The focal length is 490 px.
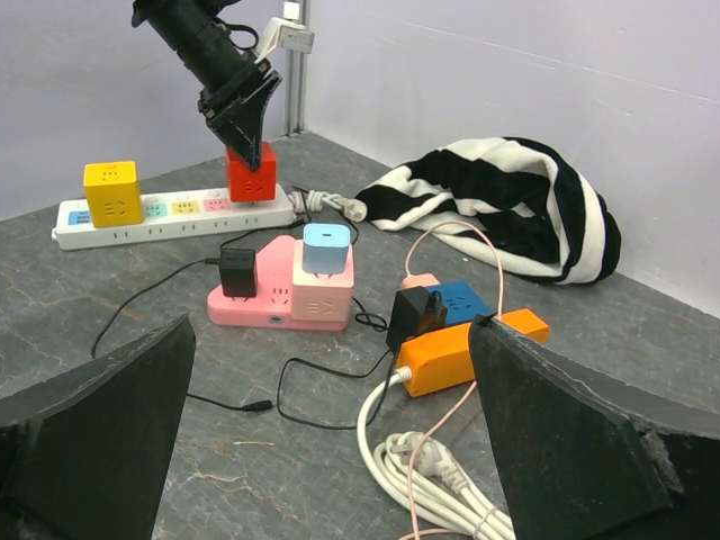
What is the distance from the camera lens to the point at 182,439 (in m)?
0.40

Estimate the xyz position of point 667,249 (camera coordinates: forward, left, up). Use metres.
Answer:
(0.670, -0.413, 0.028)

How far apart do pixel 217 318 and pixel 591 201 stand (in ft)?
1.52

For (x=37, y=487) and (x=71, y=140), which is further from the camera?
(x=71, y=140)

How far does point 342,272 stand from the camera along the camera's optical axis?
46.6 cm

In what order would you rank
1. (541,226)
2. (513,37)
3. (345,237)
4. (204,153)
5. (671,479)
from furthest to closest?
(204,153)
(513,37)
(541,226)
(345,237)
(671,479)

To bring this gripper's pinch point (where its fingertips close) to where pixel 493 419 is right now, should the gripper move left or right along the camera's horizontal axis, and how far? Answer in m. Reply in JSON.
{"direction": "right", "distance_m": 0.044}

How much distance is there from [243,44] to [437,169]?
44.1 cm

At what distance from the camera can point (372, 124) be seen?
3.008 feet

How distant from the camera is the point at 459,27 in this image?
0.75 m

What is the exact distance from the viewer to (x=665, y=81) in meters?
0.61

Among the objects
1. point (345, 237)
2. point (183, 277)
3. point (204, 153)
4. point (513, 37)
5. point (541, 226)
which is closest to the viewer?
point (345, 237)

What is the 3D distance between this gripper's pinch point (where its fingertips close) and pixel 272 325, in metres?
0.38

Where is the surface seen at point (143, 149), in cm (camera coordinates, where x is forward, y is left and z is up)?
(81.9, 37.4, 20.9)

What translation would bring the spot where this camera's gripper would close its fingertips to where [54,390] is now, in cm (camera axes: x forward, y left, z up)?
(-6.4, 4.7, -0.5)

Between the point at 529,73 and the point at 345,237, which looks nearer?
the point at 345,237

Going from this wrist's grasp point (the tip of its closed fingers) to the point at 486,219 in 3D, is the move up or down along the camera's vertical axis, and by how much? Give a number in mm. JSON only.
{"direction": "up", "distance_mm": 84}

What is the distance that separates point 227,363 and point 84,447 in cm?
40.5

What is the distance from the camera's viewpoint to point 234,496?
36.8 centimetres

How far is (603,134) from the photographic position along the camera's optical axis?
0.67 meters

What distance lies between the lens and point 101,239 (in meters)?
0.59

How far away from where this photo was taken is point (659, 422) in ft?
0.23

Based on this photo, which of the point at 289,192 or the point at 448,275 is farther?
the point at 289,192

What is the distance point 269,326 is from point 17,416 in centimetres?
45.0

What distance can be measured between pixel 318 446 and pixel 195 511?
4.32 inches

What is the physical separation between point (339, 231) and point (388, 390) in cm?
16.1

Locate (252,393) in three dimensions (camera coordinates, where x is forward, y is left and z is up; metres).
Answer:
(0.449, 0.101, -0.115)
